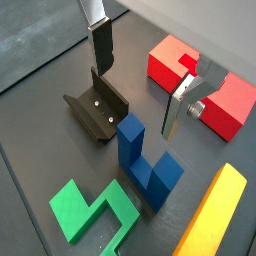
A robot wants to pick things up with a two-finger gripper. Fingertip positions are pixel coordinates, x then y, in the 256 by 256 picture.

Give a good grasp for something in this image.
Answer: [[155, 147], [168, 222]]

